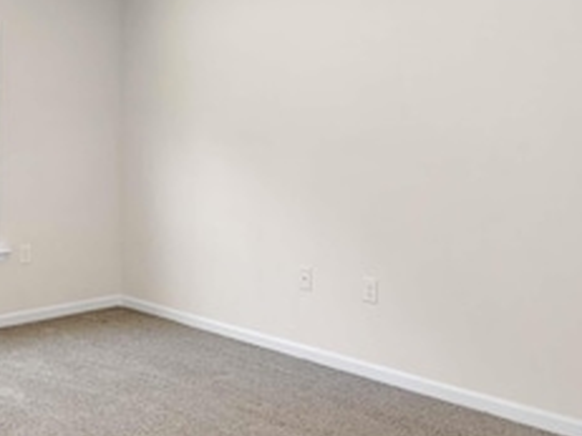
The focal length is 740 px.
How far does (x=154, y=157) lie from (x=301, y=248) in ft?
4.57

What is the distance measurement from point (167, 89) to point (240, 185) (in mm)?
933

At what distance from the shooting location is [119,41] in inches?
208

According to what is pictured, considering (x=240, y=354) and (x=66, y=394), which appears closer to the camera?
(x=66, y=394)

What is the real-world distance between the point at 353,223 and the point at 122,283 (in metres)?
2.11

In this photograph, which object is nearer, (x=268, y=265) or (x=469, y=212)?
(x=469, y=212)

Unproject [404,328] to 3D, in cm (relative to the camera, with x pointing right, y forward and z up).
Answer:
(53, 402, -55)

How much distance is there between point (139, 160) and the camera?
17.3 ft

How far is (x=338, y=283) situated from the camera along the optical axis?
425cm

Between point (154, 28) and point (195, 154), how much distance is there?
98 centimetres

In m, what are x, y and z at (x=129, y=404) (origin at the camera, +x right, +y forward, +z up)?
(-0.77, 3.50, -0.88)

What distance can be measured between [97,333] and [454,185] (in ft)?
7.71

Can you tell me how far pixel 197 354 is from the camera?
4.37 m

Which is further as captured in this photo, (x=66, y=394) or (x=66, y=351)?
(x=66, y=351)

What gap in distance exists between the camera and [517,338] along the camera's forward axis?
367 cm

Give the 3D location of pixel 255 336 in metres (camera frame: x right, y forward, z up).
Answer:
(-0.25, 4.67, -0.72)

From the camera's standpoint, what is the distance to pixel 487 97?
368 cm

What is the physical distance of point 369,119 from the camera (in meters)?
4.06

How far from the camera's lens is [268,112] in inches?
177

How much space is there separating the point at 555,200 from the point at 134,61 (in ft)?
9.84

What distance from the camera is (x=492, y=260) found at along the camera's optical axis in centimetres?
372
